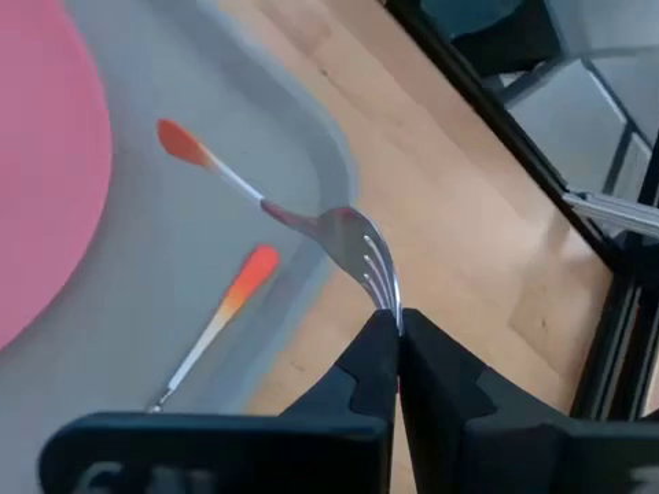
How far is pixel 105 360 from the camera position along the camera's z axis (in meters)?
0.23

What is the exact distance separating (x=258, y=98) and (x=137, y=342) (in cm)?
16.1

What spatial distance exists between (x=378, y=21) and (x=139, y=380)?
0.31 metres

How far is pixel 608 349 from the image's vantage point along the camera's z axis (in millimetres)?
399

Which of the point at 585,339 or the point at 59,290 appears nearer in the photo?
the point at 59,290

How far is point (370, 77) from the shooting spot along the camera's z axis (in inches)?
13.50

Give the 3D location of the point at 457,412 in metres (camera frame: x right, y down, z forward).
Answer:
(0.018, 0.023, 0.060)

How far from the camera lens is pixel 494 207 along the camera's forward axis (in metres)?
0.38

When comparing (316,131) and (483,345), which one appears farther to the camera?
(483,345)

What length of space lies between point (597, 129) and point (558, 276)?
1836mm

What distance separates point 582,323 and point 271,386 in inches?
12.38

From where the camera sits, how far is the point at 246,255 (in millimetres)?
274

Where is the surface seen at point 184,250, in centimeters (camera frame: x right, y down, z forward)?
(-8.2, 0.2, 25.8)

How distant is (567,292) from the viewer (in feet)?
1.34

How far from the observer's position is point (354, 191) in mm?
295

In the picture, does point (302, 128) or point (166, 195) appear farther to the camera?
point (302, 128)

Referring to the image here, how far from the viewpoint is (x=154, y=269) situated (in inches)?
9.82

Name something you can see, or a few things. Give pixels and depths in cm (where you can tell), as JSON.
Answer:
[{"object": "spoon", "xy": [207, 330], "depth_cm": 25.7}, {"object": "fork", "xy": [321, 225]}]
